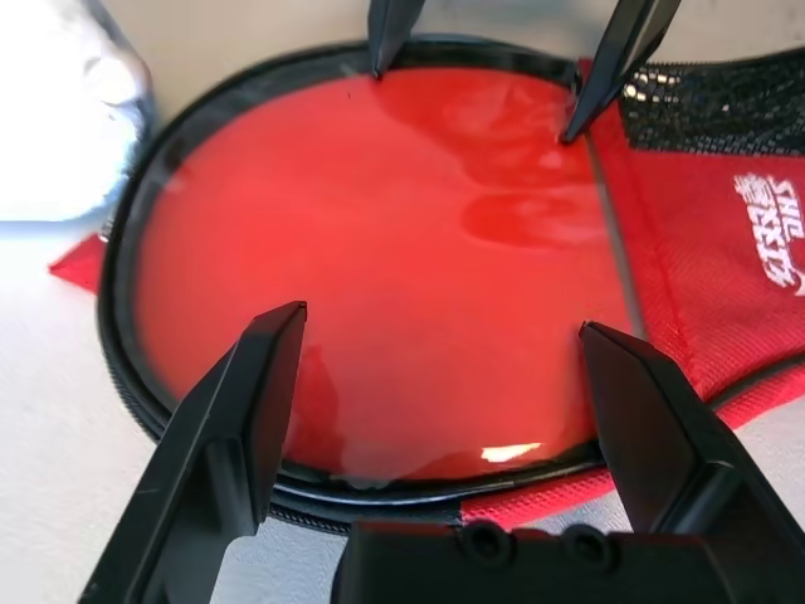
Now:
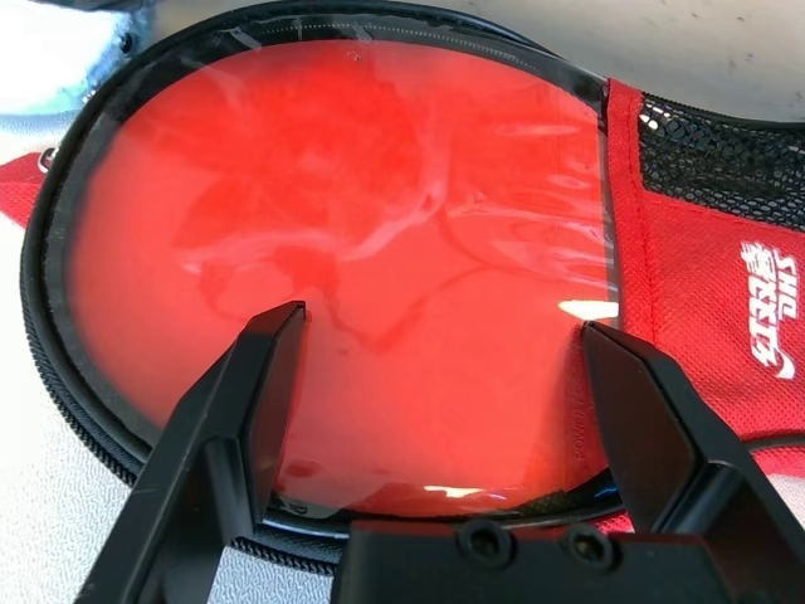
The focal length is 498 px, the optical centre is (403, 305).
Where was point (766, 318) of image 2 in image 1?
[774, 242]
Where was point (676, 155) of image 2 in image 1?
[660, 112]
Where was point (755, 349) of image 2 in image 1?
[769, 272]
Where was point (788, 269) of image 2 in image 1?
[786, 193]
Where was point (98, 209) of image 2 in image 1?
[153, 268]
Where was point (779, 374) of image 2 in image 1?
[798, 292]
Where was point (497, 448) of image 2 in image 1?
[521, 405]
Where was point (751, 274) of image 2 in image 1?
[749, 204]
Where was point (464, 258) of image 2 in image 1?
[465, 246]
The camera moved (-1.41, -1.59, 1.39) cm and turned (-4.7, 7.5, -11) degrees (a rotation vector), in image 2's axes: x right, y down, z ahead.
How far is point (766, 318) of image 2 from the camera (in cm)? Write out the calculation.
In image 1: (774, 242)
Lens distortion: small
With the camera's turn undone = (774, 242) rotated by (4.7, -7.5, 11) degrees = (692, 268)
Shift in x = 692 - 766 = -74 px
Pixels from centre = 692 - 403 = 289 px
Depth = (focal length * move right - pixels from centre * move ahead) / shift = (498 * (-1.41) - 289 * 1.39) / (-74) = (-702.18 - 401.71) / (-74) = -1103.89 / (-74) = 14.9 cm
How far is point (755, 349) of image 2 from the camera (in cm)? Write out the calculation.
In image 1: (769, 272)
Lens distortion: small
With the camera's turn undone = (769, 272) rotated by (4.7, -7.5, 11) degrees = (681, 295)
Shift in x = 681 - 755 = -74 px
Pixels from centre = 681 - 403 = 278 px
Depth = (focal length * move right - pixels from centre * move ahead) / shift = (498 * (-1.41) - 278 * 1.39) / (-74) = (-702.18 - 386.42) / (-74) = -1088.6 / (-74) = 14.7 cm
